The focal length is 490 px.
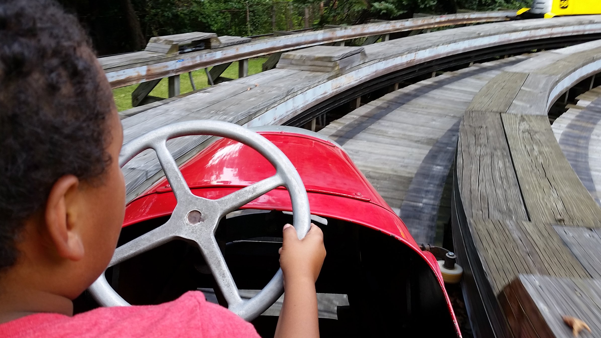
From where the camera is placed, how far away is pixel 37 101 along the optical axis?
1.78 feet

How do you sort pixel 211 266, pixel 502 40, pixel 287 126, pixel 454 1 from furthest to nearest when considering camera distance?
pixel 454 1, pixel 502 40, pixel 287 126, pixel 211 266

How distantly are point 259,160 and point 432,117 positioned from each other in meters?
3.71

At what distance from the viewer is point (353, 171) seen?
5.98ft

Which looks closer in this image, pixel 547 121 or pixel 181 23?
pixel 547 121

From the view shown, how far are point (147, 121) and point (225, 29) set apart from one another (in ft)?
48.2

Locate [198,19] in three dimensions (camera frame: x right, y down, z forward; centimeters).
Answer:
(-337, -493, 1600)

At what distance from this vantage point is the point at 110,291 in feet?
3.63

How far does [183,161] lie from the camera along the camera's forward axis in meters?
2.25

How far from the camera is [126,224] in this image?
140 centimetres

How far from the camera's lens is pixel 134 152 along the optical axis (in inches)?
51.9

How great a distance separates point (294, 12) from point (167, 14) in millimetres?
4343

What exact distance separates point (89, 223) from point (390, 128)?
4.16 m

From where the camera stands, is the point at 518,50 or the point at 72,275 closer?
the point at 72,275

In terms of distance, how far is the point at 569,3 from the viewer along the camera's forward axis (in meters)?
11.6

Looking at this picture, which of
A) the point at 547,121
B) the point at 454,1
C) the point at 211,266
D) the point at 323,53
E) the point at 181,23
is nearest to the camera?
the point at 211,266

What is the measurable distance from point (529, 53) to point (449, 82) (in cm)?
411

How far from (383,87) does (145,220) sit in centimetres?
486

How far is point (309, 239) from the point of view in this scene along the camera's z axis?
1121 millimetres

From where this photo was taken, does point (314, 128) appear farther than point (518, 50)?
No

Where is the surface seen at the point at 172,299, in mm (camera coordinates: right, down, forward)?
(-498, 510, 1893)

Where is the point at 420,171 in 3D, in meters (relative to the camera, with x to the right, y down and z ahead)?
(0.89, 0.02, 3.64)

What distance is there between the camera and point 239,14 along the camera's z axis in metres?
17.0
